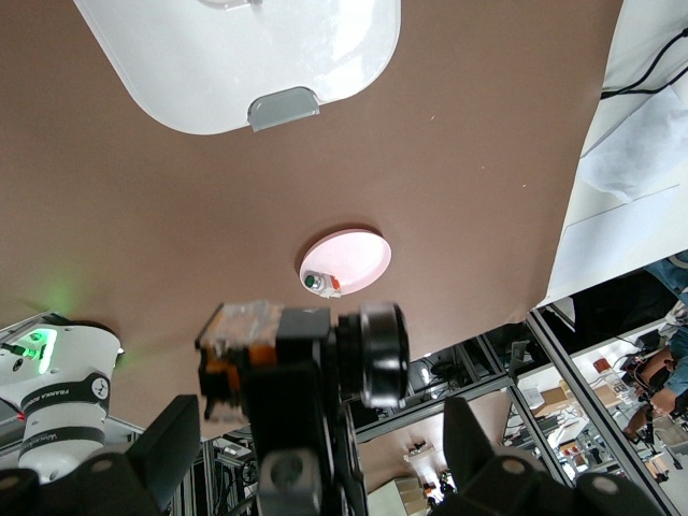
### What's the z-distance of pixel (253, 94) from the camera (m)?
0.359 m

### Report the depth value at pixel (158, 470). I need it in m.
0.119 m

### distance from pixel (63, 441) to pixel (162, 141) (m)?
0.480 m

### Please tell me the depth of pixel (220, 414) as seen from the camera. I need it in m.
0.195 m

